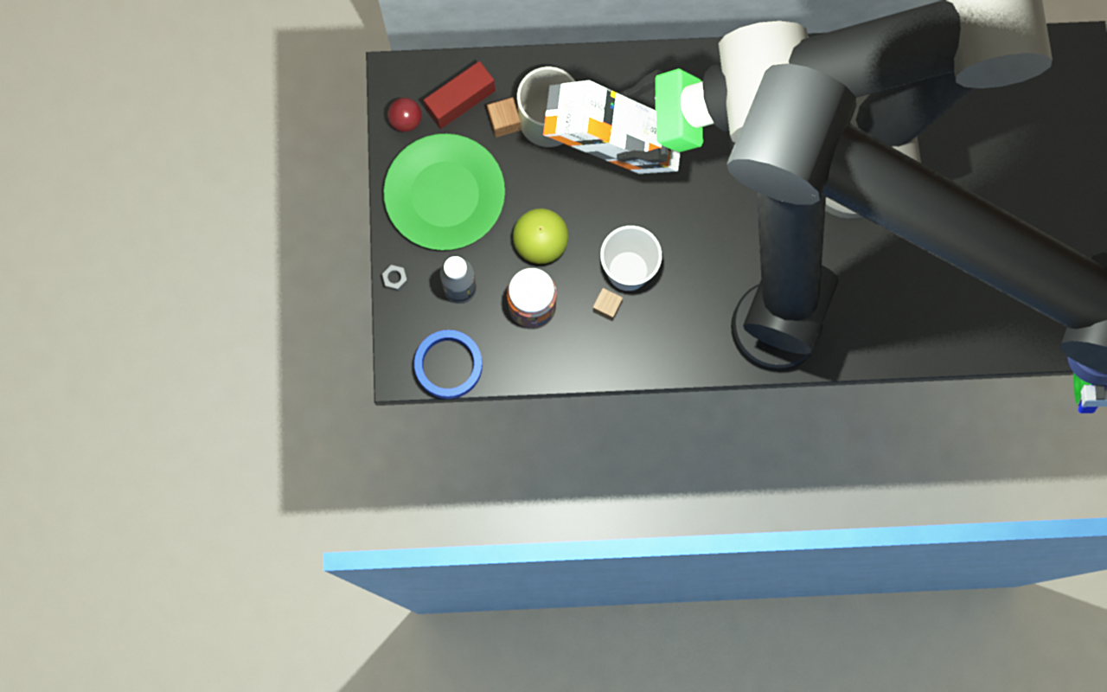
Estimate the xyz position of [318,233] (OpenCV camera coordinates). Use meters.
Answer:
(-0.470, -0.224, 3.290)

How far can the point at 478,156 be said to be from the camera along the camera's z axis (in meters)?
2.446

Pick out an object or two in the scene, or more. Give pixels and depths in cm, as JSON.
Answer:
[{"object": "nut", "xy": [392, 271], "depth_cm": 241.1}]

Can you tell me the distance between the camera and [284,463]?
125.93 inches

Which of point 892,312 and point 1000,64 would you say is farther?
point 892,312

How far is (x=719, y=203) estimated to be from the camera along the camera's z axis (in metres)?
2.446

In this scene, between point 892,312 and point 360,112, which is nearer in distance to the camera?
point 892,312

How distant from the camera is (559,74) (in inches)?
94.47

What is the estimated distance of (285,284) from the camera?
3.269 m

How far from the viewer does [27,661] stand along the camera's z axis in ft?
10.249

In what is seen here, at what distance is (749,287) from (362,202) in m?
1.127

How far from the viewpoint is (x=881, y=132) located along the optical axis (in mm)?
2175

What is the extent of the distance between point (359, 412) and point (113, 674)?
678 millimetres

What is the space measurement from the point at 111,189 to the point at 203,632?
0.908 meters

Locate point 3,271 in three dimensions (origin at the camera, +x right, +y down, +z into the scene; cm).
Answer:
(-109.5, -14.9, 327.4)

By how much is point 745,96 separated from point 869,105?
0.962ft

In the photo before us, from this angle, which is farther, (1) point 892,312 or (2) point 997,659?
(2) point 997,659

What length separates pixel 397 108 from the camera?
2423mm
